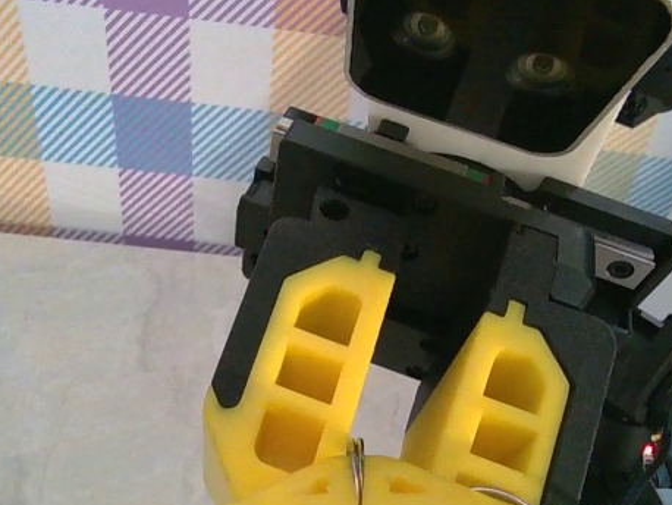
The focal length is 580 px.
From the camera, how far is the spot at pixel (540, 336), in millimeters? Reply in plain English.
From the lens, the spot at pixel (540, 336) is about 109 mm away.
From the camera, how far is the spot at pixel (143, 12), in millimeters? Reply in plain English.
From the lens, the spot at pixel (143, 12) is about 612 mm away.
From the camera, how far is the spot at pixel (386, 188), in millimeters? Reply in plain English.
From the lens, the spot at pixel (386, 188) is about 123 mm away.
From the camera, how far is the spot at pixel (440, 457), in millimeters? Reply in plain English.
From the lens, the spot at pixel (440, 457) is about 98 mm away.
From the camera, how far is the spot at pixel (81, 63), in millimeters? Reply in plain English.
From the lens, the spot at pixel (81, 63) is about 639 mm away.
